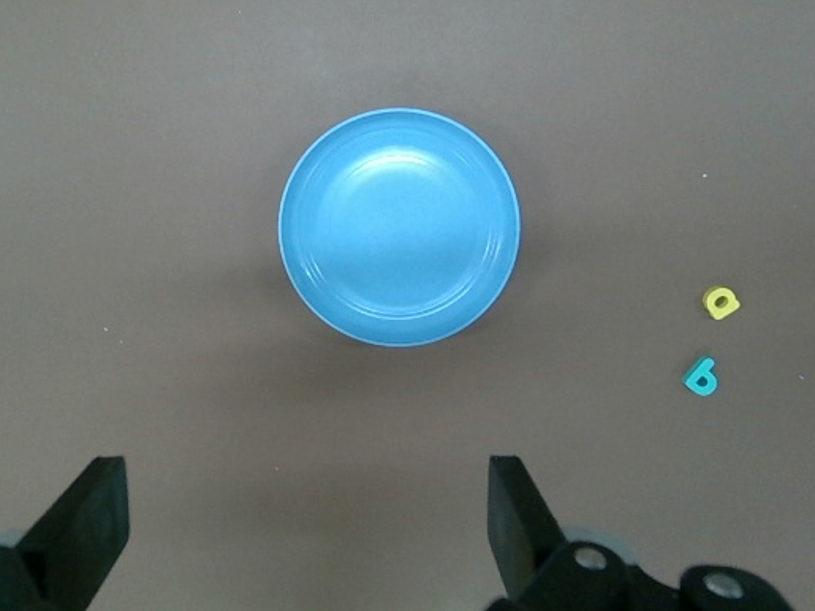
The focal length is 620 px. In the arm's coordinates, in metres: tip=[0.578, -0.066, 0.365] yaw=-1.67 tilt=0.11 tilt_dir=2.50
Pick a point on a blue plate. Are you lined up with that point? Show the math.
Blue plate: pixel (398, 208)
Where the gripper would land: (361, 231)
Error right in the picture ≈ 0.031 m
Error up in the picture ≈ 0.020 m
Picture right, in the arm's axes = (cos(yaw), sin(yaw)) = (cos(-1.67), sin(-1.67)) = (-0.099, -0.995)
Picture up, in the arm's axes = (-sin(yaw), cos(yaw)) = (0.995, -0.099)
Move = error right × picture right + error up × picture up = 0.031 × (-0.099, -0.995) + 0.020 × (0.995, -0.099) = (0.017, -0.033) m
Goal = tip + move = (0.578, -0.066) + (0.017, -0.033) = (0.595, -0.099) m
Distance to move = √(0.017² + (-0.033)²) = 0.037 m
Lined up (within 0.02 m)? 0.037 ≥ 0.02, so no
